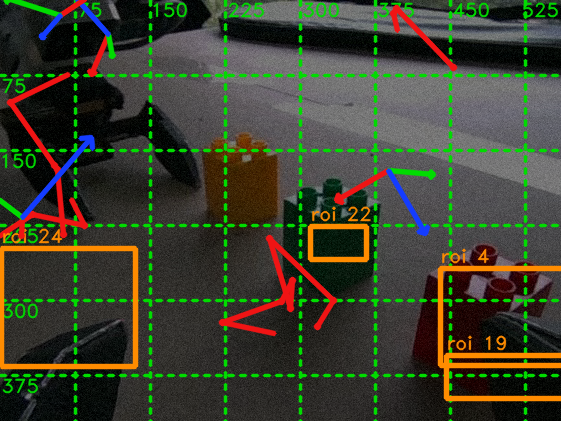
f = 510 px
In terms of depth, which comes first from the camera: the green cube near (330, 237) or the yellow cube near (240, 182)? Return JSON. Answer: {"estimate": "green cube"}
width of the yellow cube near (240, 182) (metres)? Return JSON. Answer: {"estimate_m": 0.043}
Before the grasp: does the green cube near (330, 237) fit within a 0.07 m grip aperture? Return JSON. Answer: {"estimate": true}
